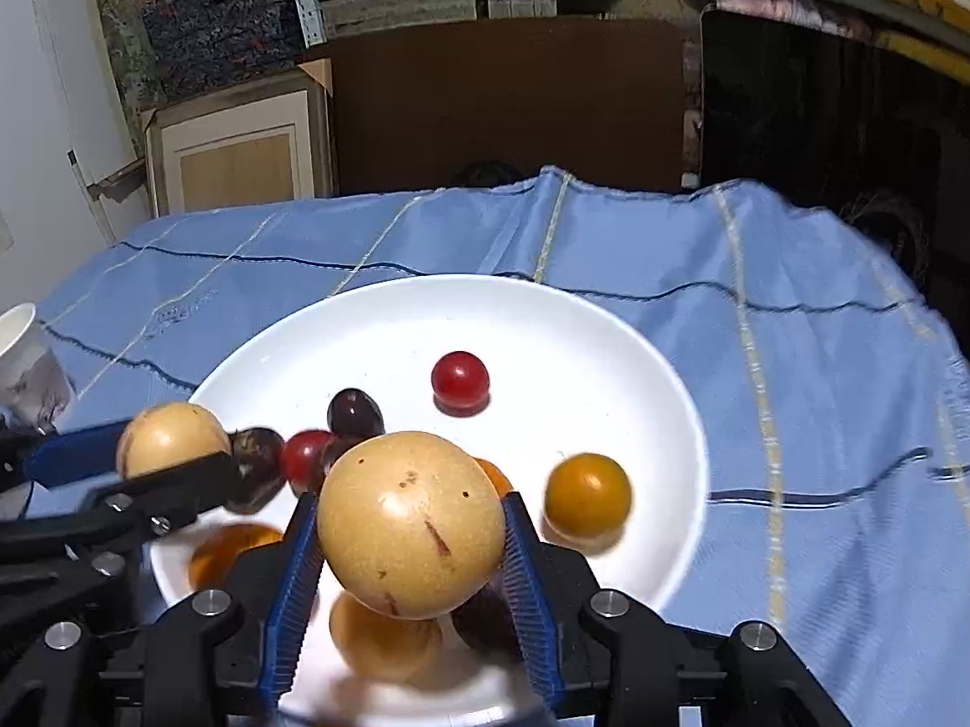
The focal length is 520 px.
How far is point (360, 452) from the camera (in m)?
0.112
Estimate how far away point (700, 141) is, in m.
0.918
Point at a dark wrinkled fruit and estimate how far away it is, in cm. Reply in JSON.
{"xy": [351, 415], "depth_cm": 24.5}
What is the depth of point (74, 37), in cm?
98.7
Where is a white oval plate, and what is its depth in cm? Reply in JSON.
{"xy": [578, 382], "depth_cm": 26.4}
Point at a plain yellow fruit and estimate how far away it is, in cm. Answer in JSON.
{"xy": [407, 509], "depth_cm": 9.8}
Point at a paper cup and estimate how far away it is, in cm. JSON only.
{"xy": [8, 359], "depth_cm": 27.1}
